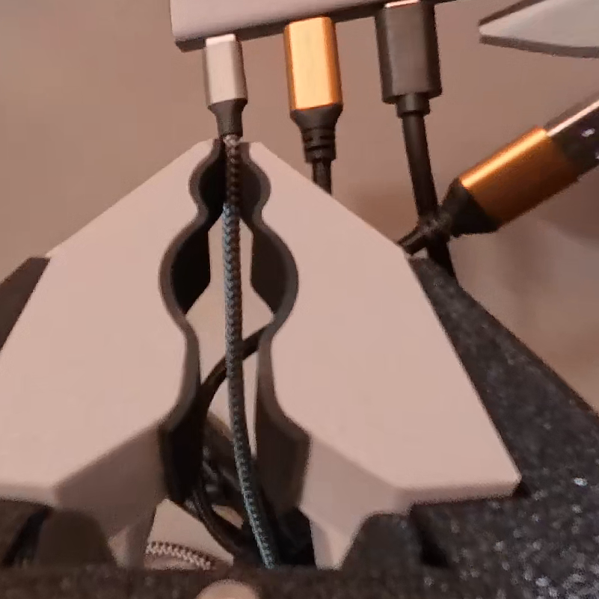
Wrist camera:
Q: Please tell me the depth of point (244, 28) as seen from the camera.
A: 5.2 inches.
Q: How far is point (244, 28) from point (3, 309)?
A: 3.4 inches.
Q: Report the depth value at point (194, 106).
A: 10.1 inches.
